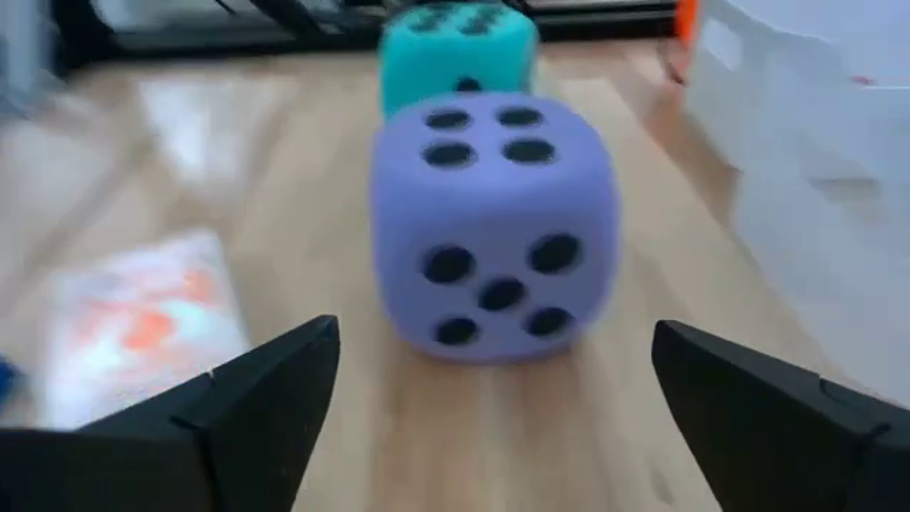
What's the left-right and up-down distance between where the gripper is pointing and the teal die at [459, 47]? Answer in a sentence. -> Lining up the fingers on the teal die at [459, 47] means moving them 8 mm left and 73 mm up.
is it lined up with the purple die at [494, 196] within 37 mm or not
(Y/N) -> Y
How far forward must the end effector still travel before its fingertips draw even with the teal die at [459, 47]? Answer in a sentence. -> The along-axis distance from the fingertips to the teal die at [459, 47] works out to 161 mm.
tcp to the purple die at [494, 196] along the approach axis, how far
Answer in a sentence. -> Along the gripper's pointing direction, the purple die at [494, 196] lies ahead of the fingertips by 38 mm.
